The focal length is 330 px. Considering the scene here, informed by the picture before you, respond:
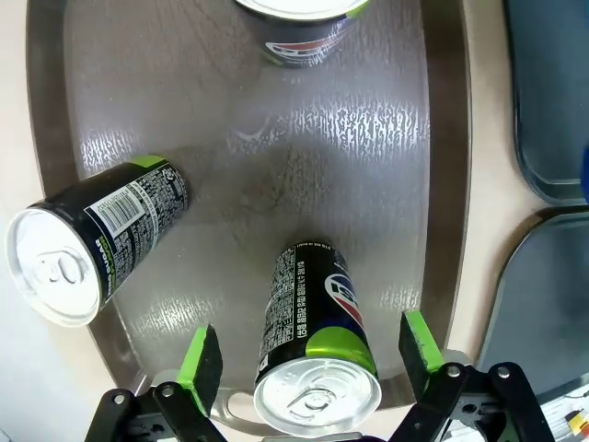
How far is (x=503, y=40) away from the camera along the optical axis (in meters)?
0.177

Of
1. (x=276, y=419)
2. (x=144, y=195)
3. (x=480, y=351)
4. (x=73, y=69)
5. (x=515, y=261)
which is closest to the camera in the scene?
(x=276, y=419)

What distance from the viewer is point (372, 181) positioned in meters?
0.212

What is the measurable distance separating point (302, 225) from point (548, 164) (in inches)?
7.96

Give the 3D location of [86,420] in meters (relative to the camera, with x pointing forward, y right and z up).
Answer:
(0.342, -0.290, -0.270)

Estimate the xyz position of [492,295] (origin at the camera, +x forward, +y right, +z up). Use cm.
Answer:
(24.9, 17.1, -6.0)

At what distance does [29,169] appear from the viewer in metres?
0.212

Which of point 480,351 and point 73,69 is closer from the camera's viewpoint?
point 73,69

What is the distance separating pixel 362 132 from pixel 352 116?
0.038ft

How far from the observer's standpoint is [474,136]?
20.3 cm

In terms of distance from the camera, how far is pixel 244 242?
0.747ft

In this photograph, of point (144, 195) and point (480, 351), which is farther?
point (480, 351)

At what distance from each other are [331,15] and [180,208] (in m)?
0.149

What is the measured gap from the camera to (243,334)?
0.257m

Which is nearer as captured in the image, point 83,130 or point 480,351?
point 83,130

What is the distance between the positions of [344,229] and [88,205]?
159 mm

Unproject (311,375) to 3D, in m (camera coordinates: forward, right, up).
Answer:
(0.112, 0.006, -0.054)

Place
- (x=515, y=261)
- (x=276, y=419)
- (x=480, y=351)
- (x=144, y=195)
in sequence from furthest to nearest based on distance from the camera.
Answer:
(x=480, y=351)
(x=515, y=261)
(x=144, y=195)
(x=276, y=419)

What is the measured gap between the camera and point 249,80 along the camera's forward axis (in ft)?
0.622

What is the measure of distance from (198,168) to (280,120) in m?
0.062

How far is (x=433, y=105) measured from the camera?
193 millimetres

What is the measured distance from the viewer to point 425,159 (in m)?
0.206

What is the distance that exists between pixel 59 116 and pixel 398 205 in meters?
0.249
